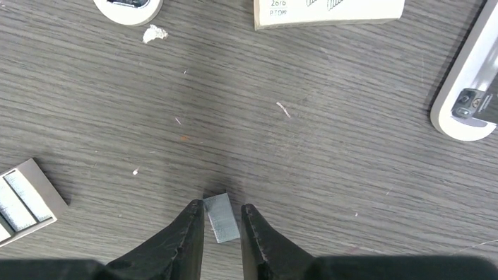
Q1. If you measured straight from the white stapler at (x=489, y=78) to the staples at (x=221, y=218) with a ruler, what would you get? Reply in plain English.
A1. The segment joining the white stapler at (x=489, y=78) and the staples at (x=221, y=218) has a length of 13.4 cm.

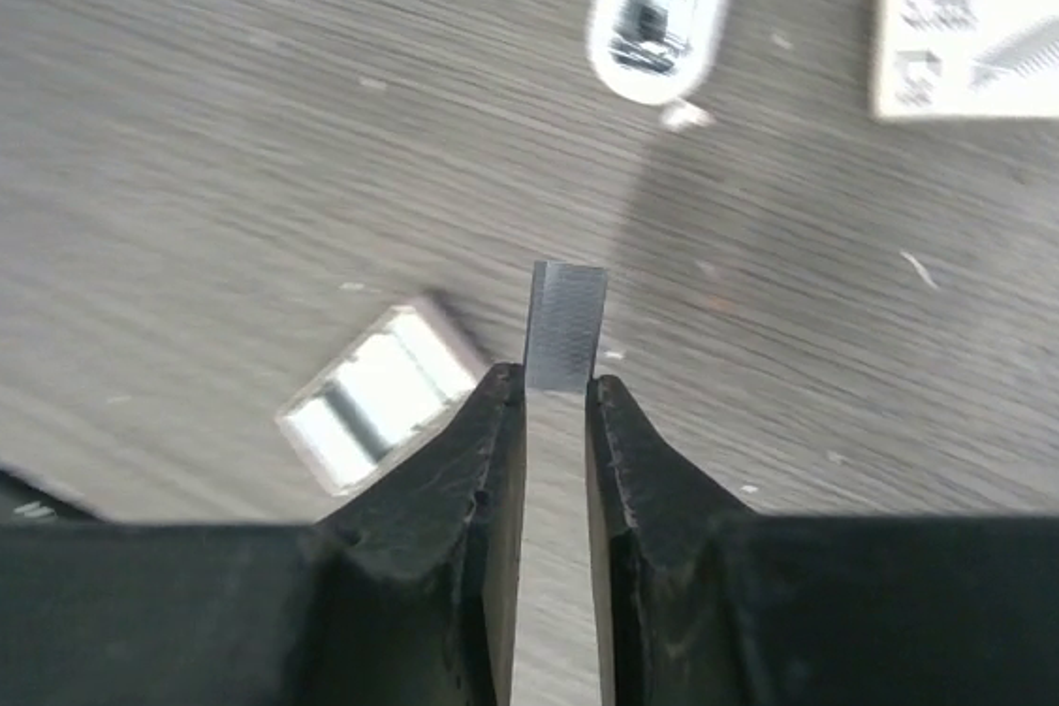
Q2. If you measured straight from the white staple box at (x=1035, y=34) to the staples at (x=565, y=324) with a ruler, what would you get? Reply in plain English.
A2. The segment joining the white staple box at (x=1035, y=34) and the staples at (x=565, y=324) has a length of 10.8 cm.

